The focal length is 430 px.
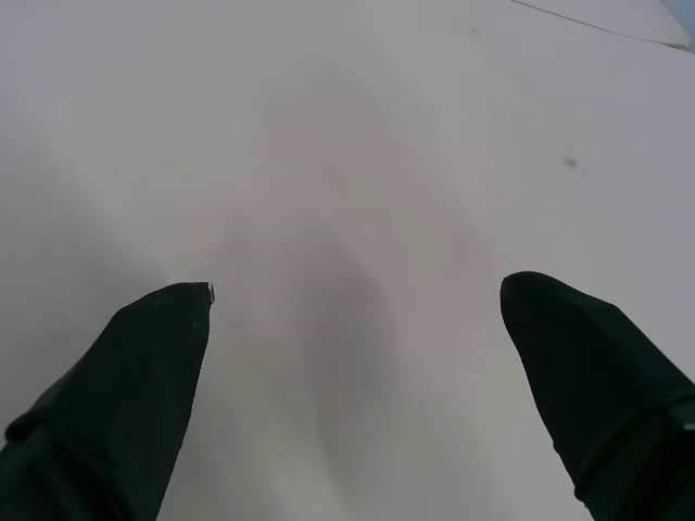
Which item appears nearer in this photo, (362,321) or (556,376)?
(556,376)

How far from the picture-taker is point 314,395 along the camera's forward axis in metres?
0.12

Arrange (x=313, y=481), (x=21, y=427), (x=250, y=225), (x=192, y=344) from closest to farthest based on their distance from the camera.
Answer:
(x=21, y=427), (x=192, y=344), (x=313, y=481), (x=250, y=225)

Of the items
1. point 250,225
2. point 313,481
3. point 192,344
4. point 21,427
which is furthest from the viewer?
point 250,225

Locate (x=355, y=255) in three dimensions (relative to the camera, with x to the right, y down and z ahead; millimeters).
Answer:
(5, -2, 151)

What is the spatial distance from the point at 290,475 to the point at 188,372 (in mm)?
47

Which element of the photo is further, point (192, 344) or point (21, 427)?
point (192, 344)

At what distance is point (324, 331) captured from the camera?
0.442ft

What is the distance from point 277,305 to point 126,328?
0.219ft

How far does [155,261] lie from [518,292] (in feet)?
0.33

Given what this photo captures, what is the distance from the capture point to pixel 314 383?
0.413 feet

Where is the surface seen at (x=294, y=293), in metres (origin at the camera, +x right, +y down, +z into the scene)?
(-0.015, 0.011, 0.138)

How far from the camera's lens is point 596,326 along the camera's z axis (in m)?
0.07

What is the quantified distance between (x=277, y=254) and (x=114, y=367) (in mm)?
84

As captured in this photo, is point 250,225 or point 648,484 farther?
point 250,225

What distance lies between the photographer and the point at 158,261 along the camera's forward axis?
5.06 inches

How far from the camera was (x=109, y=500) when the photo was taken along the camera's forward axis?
0.196 ft

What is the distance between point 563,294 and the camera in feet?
0.26

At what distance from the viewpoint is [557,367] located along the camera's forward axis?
7.7 centimetres

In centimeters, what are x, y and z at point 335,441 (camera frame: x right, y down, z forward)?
(-0.2, 5.1, 11.9)

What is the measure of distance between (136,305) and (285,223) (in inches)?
3.10

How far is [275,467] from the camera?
4.38 inches
